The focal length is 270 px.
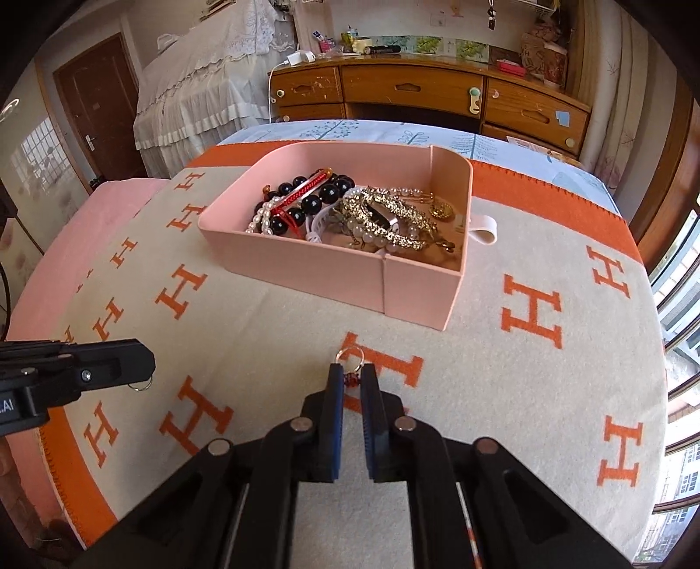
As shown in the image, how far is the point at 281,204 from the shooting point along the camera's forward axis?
0.184m

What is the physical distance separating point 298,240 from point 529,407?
15.2 cm

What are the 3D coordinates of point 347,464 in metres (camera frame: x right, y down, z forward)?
(-0.002, 0.078, 0.112)

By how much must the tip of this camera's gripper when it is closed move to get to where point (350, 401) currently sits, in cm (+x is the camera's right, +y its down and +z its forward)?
(-0.1, 1.4, 0.1)

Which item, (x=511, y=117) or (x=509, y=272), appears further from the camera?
(x=511, y=117)

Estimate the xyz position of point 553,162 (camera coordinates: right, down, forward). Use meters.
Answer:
(0.285, -0.197, 0.257)

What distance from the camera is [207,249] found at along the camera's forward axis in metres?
0.216

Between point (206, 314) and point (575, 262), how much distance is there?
29.0cm

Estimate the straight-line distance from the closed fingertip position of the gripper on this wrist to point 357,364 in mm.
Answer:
11

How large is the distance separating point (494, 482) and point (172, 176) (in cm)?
208.0

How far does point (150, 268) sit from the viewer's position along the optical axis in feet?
0.715

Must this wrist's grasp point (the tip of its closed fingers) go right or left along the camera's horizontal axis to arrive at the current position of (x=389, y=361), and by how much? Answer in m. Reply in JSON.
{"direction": "right", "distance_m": 0.019}

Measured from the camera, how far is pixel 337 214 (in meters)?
0.182

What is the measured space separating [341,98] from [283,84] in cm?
26.7

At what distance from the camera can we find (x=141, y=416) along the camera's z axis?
0.432 ft

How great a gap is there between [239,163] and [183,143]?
137.6 cm

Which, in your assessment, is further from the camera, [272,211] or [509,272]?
[272,211]

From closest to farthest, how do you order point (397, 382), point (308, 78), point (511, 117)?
1. point (397, 382)
2. point (511, 117)
3. point (308, 78)

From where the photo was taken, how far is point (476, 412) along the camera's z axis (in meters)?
0.117

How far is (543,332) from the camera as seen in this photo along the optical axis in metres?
0.134

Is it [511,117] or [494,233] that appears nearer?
[494,233]

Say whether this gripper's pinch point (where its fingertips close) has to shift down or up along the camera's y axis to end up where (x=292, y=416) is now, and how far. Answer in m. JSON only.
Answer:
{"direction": "down", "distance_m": 0.023}

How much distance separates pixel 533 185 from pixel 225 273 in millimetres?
314

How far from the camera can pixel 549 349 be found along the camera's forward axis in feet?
0.418

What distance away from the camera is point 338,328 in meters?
0.155

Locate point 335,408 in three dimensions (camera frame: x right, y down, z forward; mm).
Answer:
(-5, 37, 87)

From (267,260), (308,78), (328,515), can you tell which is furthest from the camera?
(308,78)
